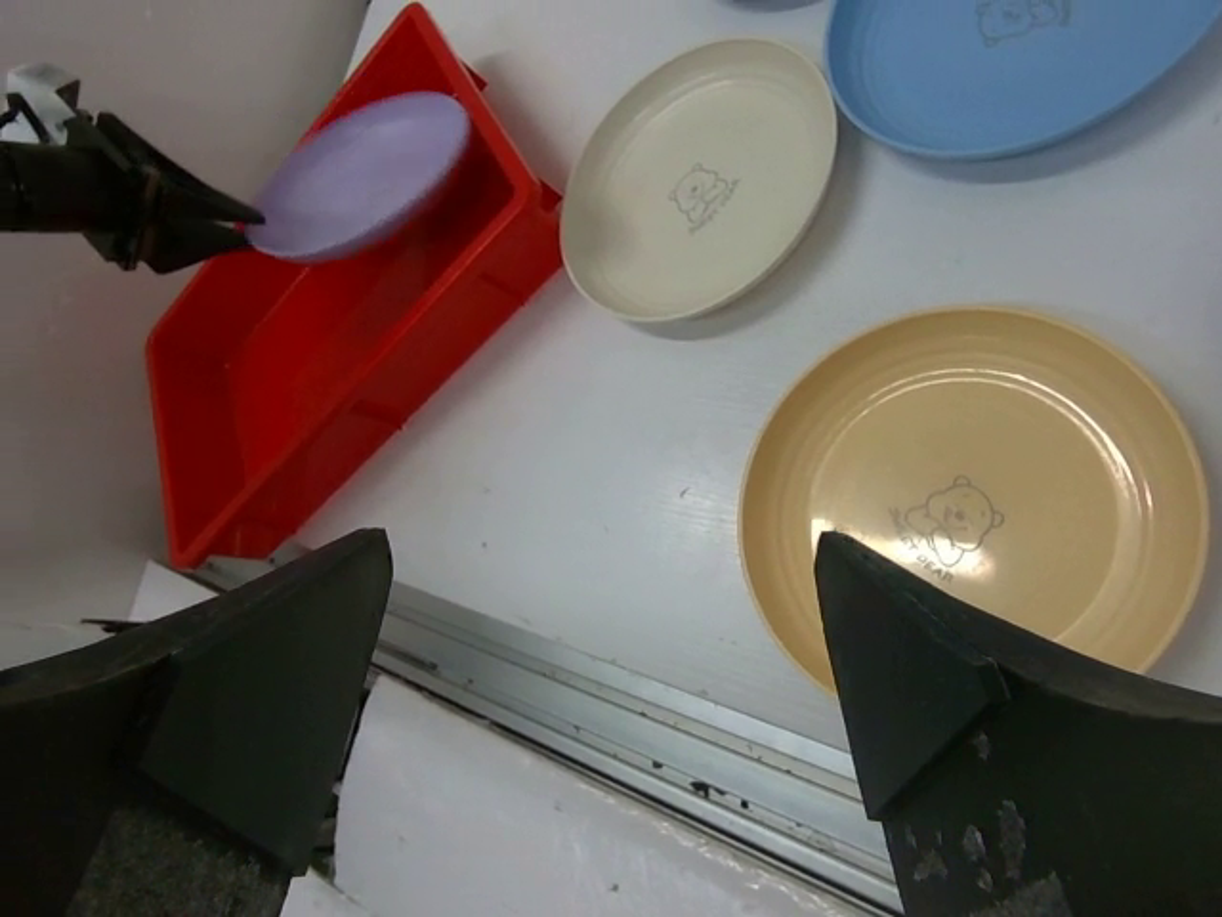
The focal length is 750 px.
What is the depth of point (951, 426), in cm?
36.7
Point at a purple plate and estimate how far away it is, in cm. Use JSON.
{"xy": [367, 172], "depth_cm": 61.3}
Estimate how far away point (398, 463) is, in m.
0.598
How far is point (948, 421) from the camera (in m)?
0.369
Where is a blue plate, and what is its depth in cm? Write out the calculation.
Location: (940, 77)
Edge pixels: (829, 80), (1154, 80)
Apparent size = 1154 - 829 = 325 px
Physical size ≈ 16.2 cm
Distance = focal length · physical size / apparent size = 750 · 16.2 / 325 = 37.4 cm
